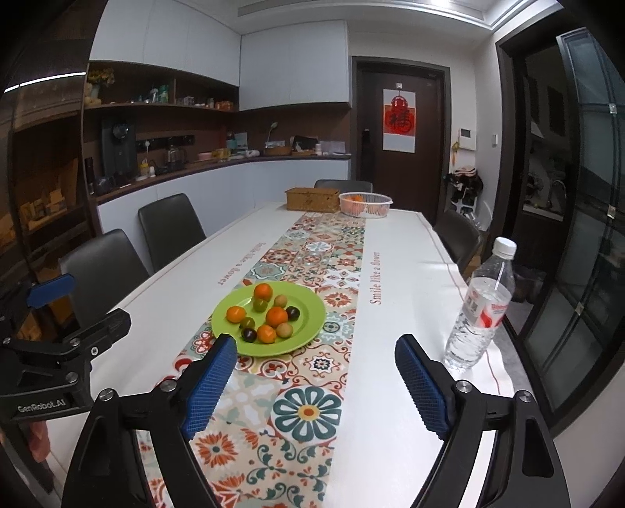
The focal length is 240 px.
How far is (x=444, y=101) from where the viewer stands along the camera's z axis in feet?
5.594

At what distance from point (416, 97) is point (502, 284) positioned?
2.521 m

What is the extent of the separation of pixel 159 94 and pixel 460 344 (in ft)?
6.566

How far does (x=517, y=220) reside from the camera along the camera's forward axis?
1.415 m

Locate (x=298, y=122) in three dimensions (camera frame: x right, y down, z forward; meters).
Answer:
(-0.179, -1.451, 2.061)

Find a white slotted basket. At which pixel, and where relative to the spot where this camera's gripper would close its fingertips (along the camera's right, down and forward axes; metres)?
[365, 204], offset (0.221, -0.325, 0.910)

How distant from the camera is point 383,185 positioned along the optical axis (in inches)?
93.57

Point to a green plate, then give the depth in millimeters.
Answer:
(309, 313), 466 millimeters

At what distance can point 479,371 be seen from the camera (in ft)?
1.057

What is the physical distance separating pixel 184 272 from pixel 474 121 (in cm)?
264.0

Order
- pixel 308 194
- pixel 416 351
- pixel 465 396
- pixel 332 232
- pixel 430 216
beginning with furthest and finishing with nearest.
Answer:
1. pixel 430 216
2. pixel 308 194
3. pixel 332 232
4. pixel 416 351
5. pixel 465 396

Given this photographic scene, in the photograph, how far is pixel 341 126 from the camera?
6.584 feet

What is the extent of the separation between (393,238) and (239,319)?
635 mm

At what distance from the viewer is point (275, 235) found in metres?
0.888

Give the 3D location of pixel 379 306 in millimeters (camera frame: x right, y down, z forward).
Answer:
(136, 81, 502)

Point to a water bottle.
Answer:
[479,313]

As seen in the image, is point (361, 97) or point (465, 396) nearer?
point (465, 396)

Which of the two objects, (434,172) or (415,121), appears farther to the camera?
(434,172)

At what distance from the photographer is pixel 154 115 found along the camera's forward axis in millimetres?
1217

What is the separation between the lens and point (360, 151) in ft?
7.307

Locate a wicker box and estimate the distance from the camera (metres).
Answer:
(311, 199), 1.156 metres
